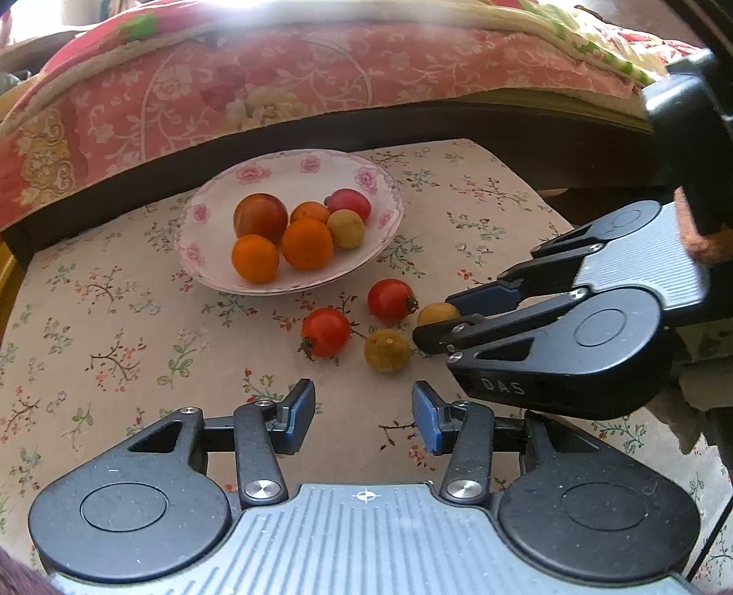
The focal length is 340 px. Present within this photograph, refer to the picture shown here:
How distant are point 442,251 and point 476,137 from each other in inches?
9.32

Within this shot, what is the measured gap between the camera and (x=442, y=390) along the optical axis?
0.636 ft

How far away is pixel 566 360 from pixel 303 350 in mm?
139

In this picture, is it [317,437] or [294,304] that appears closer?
[317,437]

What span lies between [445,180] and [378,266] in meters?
0.142

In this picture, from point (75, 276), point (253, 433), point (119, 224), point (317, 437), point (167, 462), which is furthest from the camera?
point (119, 224)

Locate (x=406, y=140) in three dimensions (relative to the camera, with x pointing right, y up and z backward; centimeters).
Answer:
(4.9, 20.0, -36.9)

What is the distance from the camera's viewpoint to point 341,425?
0.180 metres

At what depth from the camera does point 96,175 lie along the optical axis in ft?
0.843

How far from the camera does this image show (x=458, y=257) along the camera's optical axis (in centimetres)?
25.9

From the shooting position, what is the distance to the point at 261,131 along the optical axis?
307mm

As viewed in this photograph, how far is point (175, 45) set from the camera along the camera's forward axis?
0.225 meters

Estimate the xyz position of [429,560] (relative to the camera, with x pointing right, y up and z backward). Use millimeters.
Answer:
(10, -40, -43)

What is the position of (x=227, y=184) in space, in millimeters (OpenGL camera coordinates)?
(-126, 115, -282)

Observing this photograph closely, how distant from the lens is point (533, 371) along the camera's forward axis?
0.093 metres

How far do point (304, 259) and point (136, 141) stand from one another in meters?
0.242

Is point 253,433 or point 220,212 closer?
point 253,433

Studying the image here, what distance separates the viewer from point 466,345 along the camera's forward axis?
146mm

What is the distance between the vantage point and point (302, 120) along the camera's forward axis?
1.029 ft

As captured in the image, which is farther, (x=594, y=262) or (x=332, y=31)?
(x=332, y=31)

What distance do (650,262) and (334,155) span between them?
0.276 meters

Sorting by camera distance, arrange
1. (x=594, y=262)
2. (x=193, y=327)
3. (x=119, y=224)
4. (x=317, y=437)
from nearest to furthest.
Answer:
(x=594, y=262) → (x=317, y=437) → (x=193, y=327) → (x=119, y=224)

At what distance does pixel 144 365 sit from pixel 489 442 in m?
0.217
